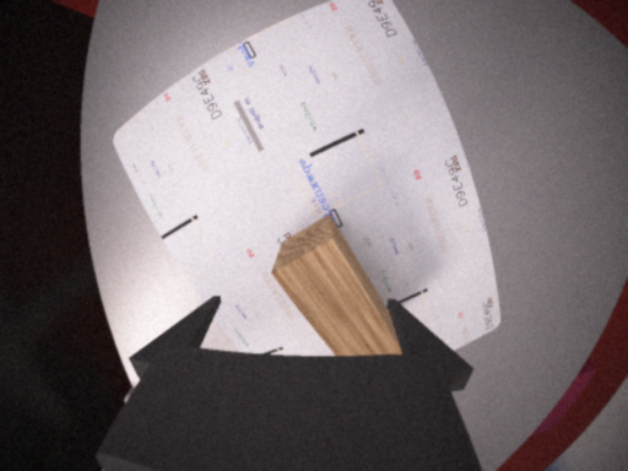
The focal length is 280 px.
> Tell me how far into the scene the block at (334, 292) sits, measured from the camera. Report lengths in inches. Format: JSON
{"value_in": 7.9}
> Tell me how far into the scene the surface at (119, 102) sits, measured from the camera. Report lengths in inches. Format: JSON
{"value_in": 8.5}
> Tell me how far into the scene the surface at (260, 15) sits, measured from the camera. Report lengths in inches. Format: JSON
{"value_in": 7.6}
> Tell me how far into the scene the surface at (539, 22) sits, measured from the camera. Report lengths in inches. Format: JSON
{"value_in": 6.9}
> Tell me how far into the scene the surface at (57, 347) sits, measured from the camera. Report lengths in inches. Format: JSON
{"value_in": 14.0}
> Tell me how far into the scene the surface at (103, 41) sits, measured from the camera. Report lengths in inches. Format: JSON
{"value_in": 7.5}
